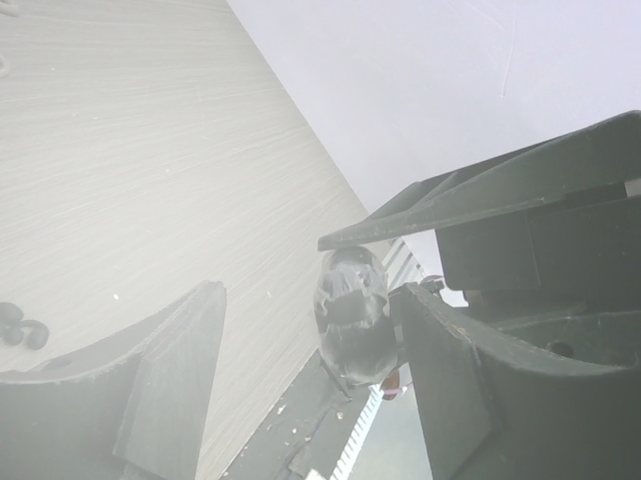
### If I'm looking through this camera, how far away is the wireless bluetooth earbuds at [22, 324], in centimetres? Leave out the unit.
29.2

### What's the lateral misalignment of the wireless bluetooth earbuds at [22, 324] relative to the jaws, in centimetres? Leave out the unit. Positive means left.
22.1

